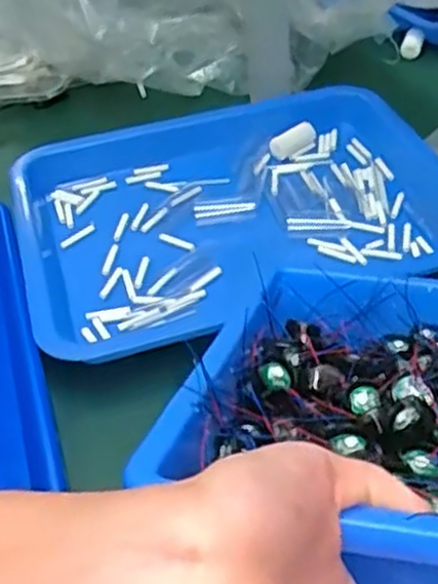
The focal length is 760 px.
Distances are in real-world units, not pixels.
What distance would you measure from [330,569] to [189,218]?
0.398m

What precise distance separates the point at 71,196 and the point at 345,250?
9.28 inches

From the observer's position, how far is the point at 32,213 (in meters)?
0.627

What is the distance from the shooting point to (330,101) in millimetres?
677

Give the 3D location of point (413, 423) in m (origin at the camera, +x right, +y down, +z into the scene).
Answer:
(0.086, 0.057, 0.338)

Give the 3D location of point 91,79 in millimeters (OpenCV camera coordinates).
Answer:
(-131, -219, 775)

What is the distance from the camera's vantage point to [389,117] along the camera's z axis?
0.658 meters

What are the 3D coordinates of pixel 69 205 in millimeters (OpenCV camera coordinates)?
(-123, -72, 632)

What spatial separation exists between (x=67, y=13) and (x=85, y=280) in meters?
0.299

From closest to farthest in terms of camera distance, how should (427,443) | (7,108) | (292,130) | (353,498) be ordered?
(353,498)
(427,443)
(292,130)
(7,108)

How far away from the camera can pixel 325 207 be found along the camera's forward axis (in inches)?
23.55

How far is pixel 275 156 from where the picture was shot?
2.176 feet

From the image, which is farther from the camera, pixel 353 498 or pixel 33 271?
pixel 33 271

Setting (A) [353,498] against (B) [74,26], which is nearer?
(A) [353,498]

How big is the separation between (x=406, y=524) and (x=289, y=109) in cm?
49.5

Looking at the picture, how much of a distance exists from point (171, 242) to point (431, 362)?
25.7 cm

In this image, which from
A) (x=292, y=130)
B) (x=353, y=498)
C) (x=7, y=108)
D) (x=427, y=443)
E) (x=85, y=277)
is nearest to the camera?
(x=353, y=498)

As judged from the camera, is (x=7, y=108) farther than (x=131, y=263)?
Yes

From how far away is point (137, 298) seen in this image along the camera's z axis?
0.543 m

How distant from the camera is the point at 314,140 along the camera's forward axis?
2.207 feet

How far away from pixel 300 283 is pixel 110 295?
0.483ft

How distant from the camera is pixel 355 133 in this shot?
68.0 centimetres

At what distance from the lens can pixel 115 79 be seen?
758mm
